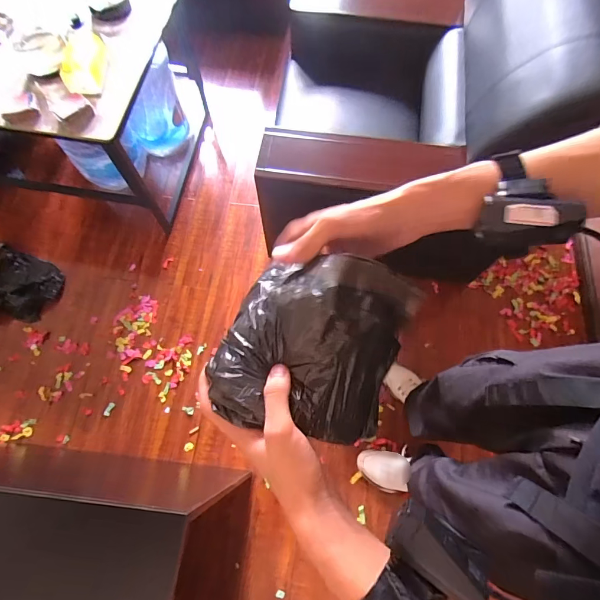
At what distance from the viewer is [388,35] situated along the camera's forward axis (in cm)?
130.7

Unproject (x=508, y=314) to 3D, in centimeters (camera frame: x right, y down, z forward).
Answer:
(80.0, 5.5, 143.8)

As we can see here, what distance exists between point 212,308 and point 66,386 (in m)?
0.591

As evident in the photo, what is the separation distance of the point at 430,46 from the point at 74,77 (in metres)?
1.186

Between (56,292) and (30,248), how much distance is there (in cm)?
22.2

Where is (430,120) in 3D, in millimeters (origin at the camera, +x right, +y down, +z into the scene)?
(432, -592, 1239)

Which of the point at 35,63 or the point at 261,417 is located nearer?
the point at 261,417

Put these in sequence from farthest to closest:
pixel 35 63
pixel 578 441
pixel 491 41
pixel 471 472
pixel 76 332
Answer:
1. pixel 76 332
2. pixel 35 63
3. pixel 491 41
4. pixel 471 472
5. pixel 578 441

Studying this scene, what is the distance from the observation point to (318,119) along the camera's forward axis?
1319 millimetres

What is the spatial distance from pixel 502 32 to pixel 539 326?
38.68 inches

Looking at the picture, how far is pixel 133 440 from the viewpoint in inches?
50.74

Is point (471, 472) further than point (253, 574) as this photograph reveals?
No

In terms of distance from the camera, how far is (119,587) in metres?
1.600

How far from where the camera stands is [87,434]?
128.6 centimetres

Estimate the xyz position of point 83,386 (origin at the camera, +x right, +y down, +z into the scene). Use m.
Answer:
(-0.785, 0.314, 1.360)

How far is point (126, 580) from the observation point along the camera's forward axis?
164.0 centimetres

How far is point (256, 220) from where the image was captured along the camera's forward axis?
5.226ft

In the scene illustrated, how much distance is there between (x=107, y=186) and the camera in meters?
1.635

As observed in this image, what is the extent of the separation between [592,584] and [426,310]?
3.913 ft

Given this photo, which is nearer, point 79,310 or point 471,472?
point 471,472

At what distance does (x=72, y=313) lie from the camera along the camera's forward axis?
4.793 ft

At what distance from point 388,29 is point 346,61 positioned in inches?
8.96

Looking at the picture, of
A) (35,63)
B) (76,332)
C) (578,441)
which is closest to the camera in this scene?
(578,441)
